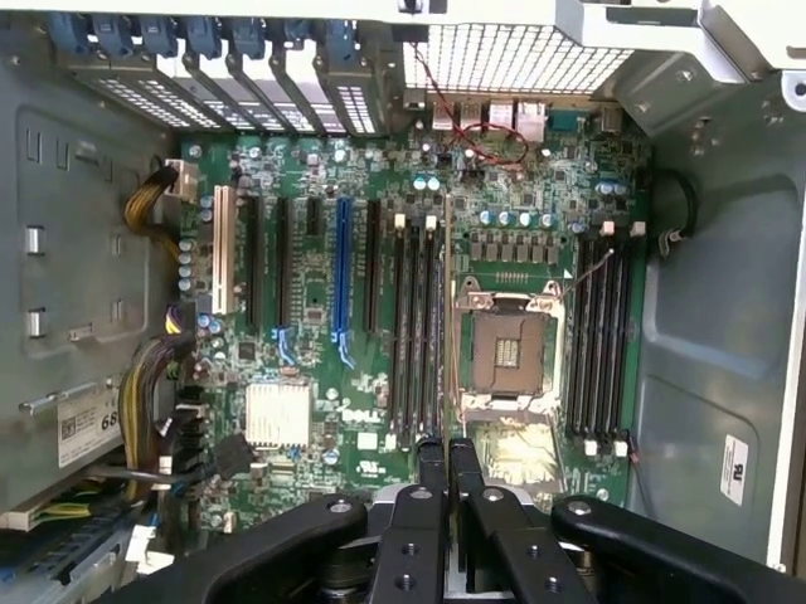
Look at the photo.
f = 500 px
Is pulling the square metal-framed CPU socket to the right in the photo a way to move it away from the silver finned heatsink?
Answer: yes
If the arm slides the silver finned heatsink to the left in the image, does that move it toward or away from the square metal-framed CPU socket?
Answer: away from
